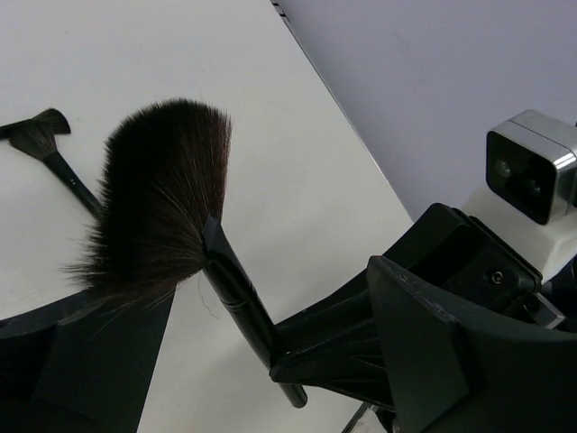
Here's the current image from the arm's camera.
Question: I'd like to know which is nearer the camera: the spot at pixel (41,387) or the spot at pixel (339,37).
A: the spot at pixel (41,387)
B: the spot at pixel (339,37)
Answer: A

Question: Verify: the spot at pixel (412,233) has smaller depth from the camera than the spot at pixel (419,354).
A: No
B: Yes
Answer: A

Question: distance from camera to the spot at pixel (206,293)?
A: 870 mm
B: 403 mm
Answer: B

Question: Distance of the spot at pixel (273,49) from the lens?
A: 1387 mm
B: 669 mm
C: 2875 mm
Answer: B

